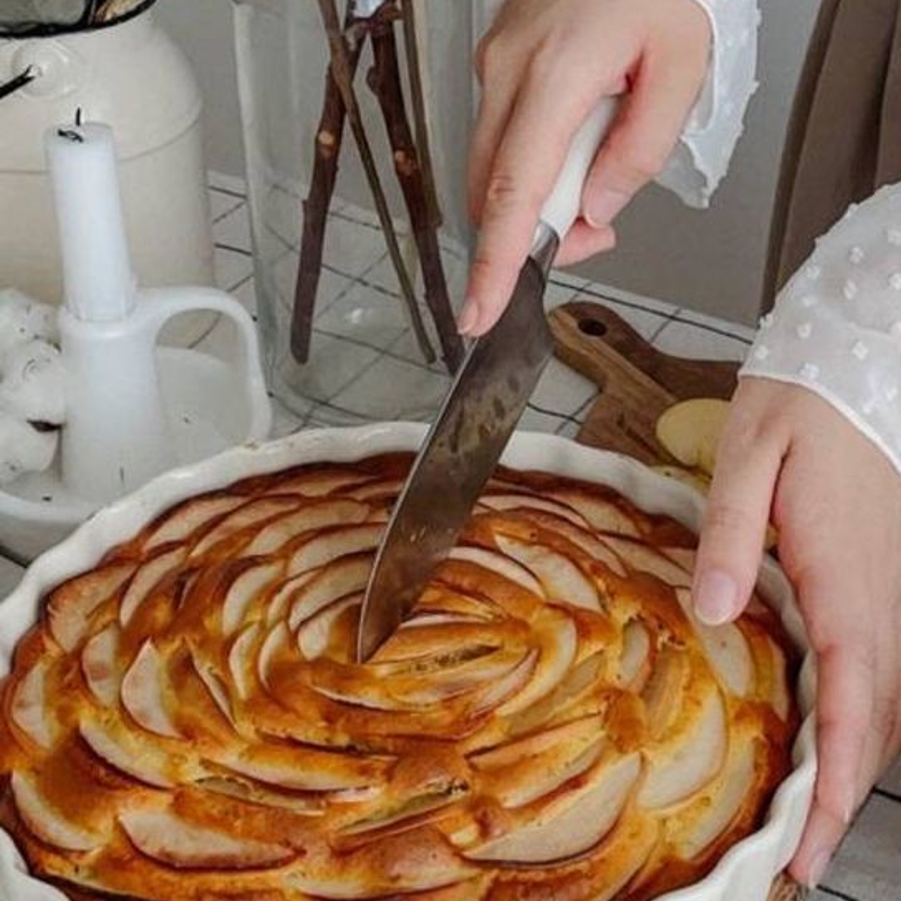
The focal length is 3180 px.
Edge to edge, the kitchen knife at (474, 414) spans 2.4cm.
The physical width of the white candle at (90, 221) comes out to 2.4cm.
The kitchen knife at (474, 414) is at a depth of 111.5cm.
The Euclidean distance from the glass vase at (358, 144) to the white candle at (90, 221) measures 14.3cm.
